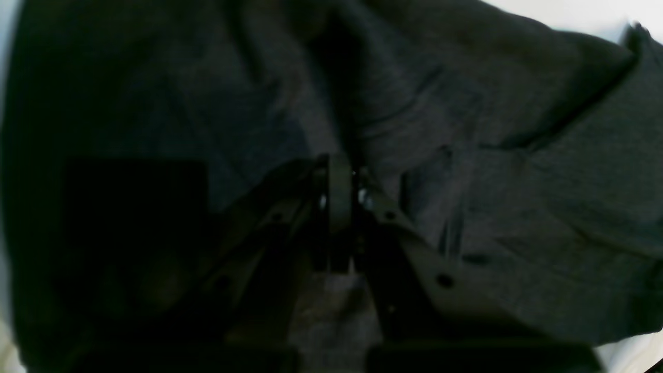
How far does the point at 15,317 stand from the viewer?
10.6 centimetres

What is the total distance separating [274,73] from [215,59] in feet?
0.08

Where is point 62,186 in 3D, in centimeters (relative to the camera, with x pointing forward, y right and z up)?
(10.8, -10.7, 0.1)

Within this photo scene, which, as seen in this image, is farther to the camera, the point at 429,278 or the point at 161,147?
the point at 161,147

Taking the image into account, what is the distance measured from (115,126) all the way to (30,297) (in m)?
0.07

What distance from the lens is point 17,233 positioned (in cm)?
10.3

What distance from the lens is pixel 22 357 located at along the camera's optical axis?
10.9 centimetres

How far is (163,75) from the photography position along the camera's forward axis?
0.11 meters

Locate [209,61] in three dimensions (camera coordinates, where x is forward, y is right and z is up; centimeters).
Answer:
(11.7, -5.4, 5.3)

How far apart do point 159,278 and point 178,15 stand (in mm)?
111

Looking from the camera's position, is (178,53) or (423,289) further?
(178,53)

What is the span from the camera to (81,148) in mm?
108

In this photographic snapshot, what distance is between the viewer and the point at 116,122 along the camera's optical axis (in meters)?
0.11

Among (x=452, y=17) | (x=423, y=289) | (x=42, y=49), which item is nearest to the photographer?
(x=423, y=289)

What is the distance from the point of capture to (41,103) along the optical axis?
0.338 ft

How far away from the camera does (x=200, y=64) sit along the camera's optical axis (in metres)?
0.12

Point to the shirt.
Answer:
[518,182]

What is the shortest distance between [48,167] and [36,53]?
0.04 metres
